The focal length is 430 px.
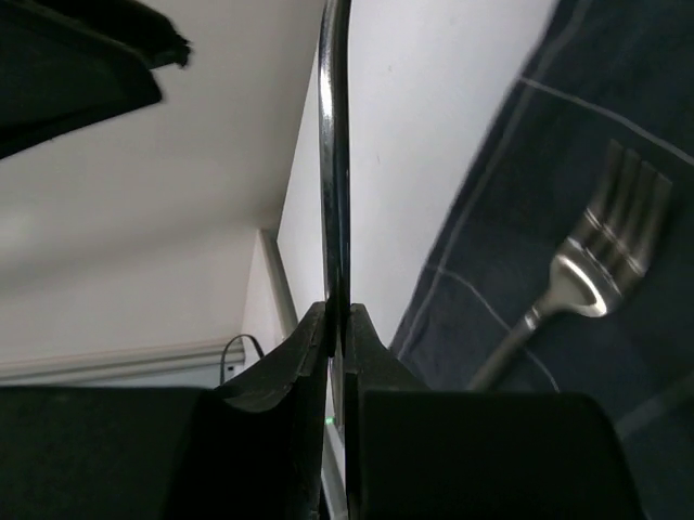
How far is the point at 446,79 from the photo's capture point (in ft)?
0.700

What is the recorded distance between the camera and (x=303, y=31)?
444 mm

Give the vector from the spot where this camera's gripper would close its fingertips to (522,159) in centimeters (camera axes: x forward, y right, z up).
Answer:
(0.8, 6.7, 5.5)

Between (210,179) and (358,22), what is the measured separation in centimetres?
32.0

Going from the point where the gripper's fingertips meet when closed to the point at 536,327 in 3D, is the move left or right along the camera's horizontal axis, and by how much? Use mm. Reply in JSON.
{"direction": "right", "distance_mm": 73}

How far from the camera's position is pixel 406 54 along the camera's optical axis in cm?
24.8

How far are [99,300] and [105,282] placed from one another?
43 mm

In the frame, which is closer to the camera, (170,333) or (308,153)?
(308,153)

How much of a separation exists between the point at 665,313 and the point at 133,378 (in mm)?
817

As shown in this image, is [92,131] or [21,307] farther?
[21,307]

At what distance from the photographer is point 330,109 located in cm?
10.8

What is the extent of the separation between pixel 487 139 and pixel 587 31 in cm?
5.5

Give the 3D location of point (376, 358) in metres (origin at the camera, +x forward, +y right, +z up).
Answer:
(0.093, 0.004, -0.022)

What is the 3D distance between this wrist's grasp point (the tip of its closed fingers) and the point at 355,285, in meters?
0.180

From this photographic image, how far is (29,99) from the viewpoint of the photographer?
111 mm

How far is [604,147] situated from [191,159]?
1.621 feet

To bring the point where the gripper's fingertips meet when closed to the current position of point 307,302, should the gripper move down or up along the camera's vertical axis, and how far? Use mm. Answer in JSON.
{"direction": "down", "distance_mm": 29}

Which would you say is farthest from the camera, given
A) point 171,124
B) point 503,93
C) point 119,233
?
point 119,233

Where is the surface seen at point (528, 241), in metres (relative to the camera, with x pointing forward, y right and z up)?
(0.160, 0.065, 0.006)

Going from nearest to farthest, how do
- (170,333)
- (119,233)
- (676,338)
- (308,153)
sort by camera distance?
(676,338) → (308,153) → (119,233) → (170,333)

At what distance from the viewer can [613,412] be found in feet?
0.430

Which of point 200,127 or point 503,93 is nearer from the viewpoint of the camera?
point 503,93

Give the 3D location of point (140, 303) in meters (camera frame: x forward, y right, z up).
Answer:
(0.676, -0.346, -0.075)

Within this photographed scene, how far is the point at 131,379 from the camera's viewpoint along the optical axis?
2.443 feet

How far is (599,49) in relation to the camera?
128 mm

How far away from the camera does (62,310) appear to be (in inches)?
24.87

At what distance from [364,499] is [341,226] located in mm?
91
